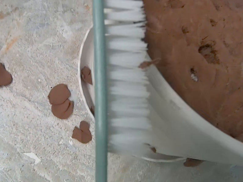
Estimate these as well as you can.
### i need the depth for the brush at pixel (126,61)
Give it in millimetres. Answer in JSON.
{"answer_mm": 88}

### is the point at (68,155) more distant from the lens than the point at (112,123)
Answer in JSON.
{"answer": true}

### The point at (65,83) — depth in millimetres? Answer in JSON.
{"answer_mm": 248}

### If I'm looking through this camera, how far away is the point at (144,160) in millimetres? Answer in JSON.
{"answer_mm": 271}

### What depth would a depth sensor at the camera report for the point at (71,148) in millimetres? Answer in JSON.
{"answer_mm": 244}

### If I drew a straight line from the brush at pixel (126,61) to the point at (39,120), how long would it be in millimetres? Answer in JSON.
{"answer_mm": 184}

